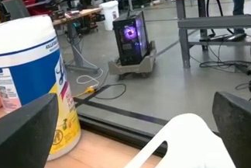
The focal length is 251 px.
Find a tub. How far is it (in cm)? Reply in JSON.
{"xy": [28, 85], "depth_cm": 33.2}
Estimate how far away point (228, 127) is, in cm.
9.4
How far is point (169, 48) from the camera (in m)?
3.306
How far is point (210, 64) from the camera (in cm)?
256.7
